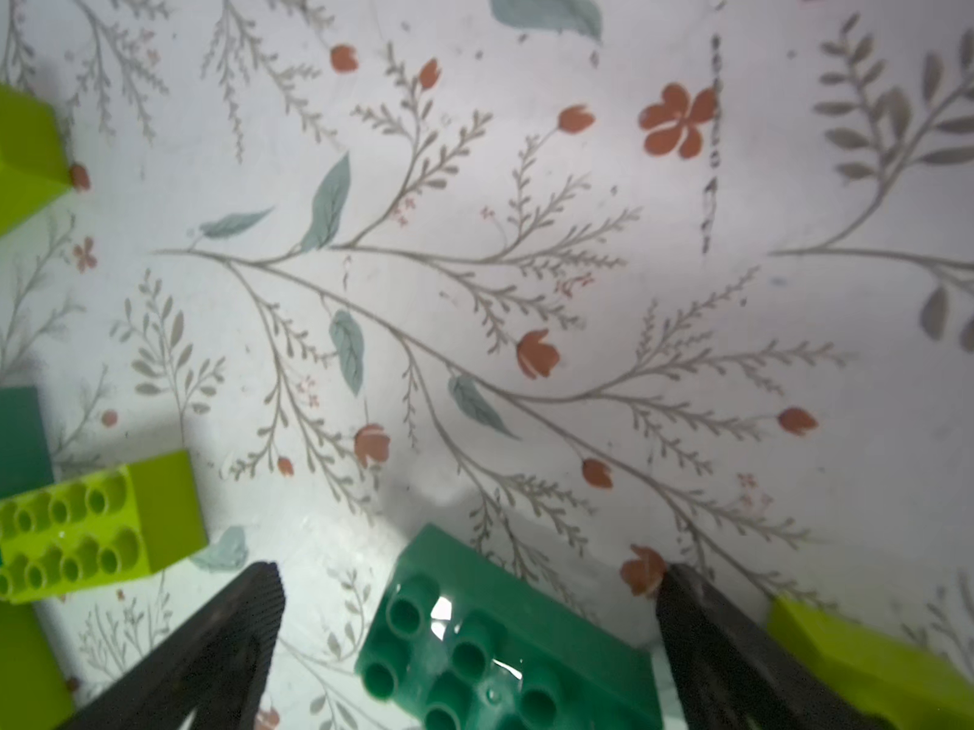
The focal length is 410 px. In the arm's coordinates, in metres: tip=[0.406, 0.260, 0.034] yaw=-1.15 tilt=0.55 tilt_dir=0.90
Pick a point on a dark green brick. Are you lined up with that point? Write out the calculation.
Dark green brick: at (498, 650)
Where the gripper would land: (473, 590)
Gap right in the image ~ 0.007 m
Gap up in the image ~ -0.010 m
Image right, in the arm's axes = (cos(yaw), sin(yaw)) = (cos(-1.15), sin(-1.15)) = (0.408, -0.913)
Image up, in the arm's axes = (-sin(yaw), cos(yaw)) = (0.913, 0.408)
Move = gap right * image right + gap up * image up = 0.007 * (0.408, -0.913) + (-0.010) * (0.913, 0.408) = (-0.006, -0.010) m
Target = tip + move = (0.406, 0.260) + (-0.006, -0.010) = (0.400, 0.250) m
Distance to move = sqrt((-0.006)**2 + (-0.010)**2) = 0.012 m
Lined up (within 0.02 m)? 0.012 < 0.02, so yes
